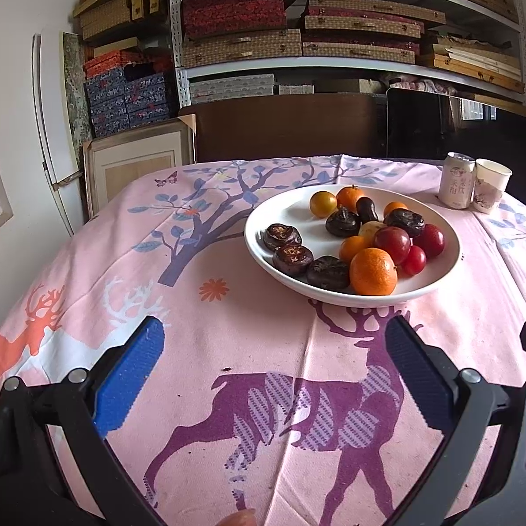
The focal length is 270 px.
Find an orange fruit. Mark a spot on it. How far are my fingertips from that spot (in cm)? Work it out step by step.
Where the fingertips would meet: at (273, 314), depth ~ 13.1 cm
Orange fruit: at (372, 268), depth ~ 21.3 cm
Forward = object depth - fingertip depth = 21.3 - 13.1 = 8.2 cm
Right of the fingertips ~ 8.1 cm
Down from the fingertips ~ -1.4 cm
Straight-line distance = sqrt(forward**2 + right**2 + down**2) = sqrt(8.2**2 + 8.1**2 + (-1.4)**2) = 11.6 cm
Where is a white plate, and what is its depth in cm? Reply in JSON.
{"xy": [289, 209], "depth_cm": 38.1}
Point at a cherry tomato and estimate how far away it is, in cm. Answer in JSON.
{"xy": [414, 264], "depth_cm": 25.0}
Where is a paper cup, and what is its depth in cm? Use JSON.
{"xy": [492, 175], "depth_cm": 33.2}
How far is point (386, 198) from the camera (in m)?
0.385
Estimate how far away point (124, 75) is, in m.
1.079
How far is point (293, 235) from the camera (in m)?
0.308
